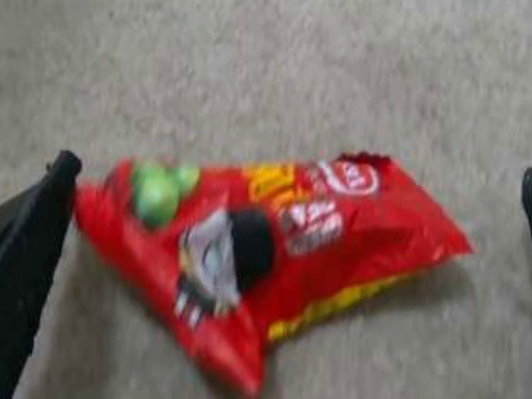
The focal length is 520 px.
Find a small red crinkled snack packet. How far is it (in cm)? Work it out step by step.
Pixel: (282, 246)
Opposite edges: (147, 303), (371, 153)
Apparent span = sqrt((371 - 147)**2 + (303 - 153)**2) = 270 px
Actual span ~ 5.6 cm
Distance = focal length * actual span / apparent span = 520 * 5.6 / 270 = 10.8 cm
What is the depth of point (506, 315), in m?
0.114
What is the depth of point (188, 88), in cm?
15.0
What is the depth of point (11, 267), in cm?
9.2
